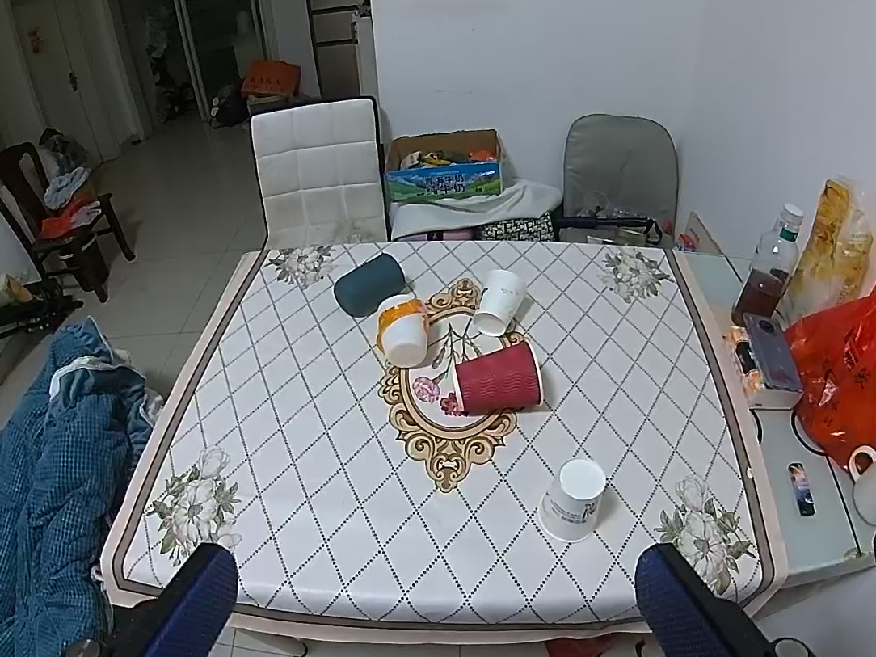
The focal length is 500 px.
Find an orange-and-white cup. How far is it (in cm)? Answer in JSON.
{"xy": [400, 317], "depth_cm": 71.1}
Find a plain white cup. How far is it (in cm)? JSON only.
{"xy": [571, 503], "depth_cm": 50.4}
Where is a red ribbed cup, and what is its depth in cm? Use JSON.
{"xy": [503, 380], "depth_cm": 63.3}
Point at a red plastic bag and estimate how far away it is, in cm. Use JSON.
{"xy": [854, 351], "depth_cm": 52.7}
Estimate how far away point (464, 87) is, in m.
1.34
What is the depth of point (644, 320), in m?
0.79
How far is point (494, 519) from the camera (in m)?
0.58
